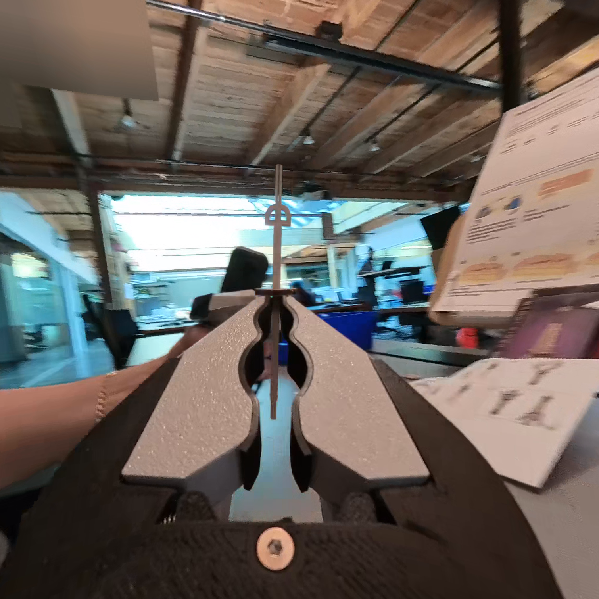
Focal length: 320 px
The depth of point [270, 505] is 23 centimetres.
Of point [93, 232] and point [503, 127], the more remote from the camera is point [93, 232].
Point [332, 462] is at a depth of 6 centimetres.
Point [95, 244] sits 477 centimetres from the camera.
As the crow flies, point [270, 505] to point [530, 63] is 546 centimetres.
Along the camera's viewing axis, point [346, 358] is 9 centimetres out.
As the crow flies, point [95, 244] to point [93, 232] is 18 centimetres.
